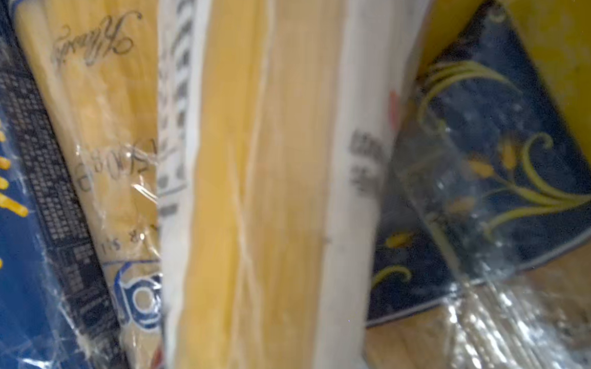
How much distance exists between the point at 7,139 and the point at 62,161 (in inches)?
0.75

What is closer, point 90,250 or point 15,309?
point 15,309

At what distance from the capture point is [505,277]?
102 millimetres

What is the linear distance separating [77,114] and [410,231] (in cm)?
11.0

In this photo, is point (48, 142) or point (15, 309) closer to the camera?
point (15, 309)

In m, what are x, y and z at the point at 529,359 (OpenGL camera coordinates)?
(0.063, -0.046, -0.104)

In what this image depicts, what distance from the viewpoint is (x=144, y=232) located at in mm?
104

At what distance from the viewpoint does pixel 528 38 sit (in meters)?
0.110

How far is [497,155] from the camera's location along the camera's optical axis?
10.2 cm

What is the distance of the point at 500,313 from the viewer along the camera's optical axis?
10.4 centimetres

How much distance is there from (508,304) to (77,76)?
0.142 meters

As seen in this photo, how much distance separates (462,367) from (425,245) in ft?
0.121

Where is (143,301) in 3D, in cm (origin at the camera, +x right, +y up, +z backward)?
(-5.1, -3.7, -10.5)

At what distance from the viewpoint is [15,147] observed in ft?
0.326

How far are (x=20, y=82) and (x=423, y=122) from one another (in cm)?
13.1

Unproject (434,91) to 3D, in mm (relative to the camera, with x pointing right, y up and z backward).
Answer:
(36, 23, -105)

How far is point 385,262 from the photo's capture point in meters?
0.110

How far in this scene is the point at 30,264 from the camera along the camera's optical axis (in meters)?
0.095

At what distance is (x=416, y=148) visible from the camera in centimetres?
10.4

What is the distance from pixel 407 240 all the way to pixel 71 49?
0.118 m
